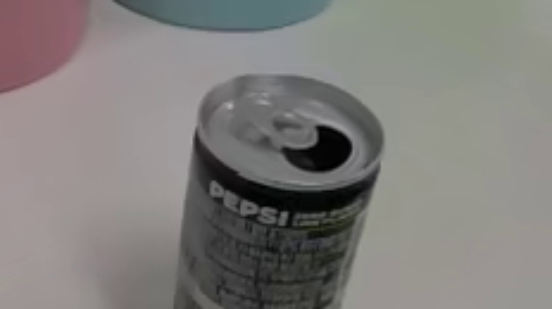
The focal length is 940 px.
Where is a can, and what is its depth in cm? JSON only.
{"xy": [272, 253], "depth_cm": 25.2}
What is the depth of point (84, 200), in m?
0.381
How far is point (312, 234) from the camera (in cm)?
24.9
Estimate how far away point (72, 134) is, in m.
0.415
